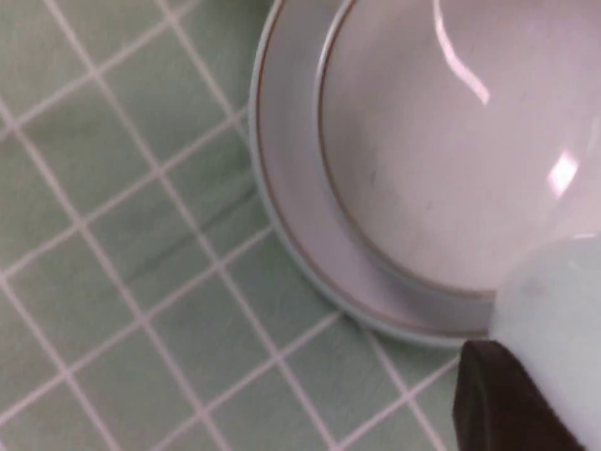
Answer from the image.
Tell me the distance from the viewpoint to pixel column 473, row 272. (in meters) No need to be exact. It's roughly 0.24 m from the lens.
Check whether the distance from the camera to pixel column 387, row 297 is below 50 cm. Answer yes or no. Yes.
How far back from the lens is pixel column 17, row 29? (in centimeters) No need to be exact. It's 24 cm away.
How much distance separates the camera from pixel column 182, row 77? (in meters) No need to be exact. The camera is 0.25 m from pixel column 182, row 77.
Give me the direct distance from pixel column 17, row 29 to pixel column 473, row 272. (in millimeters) Somewhere around 219 mm.
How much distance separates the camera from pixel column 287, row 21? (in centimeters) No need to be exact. 23 cm or so.
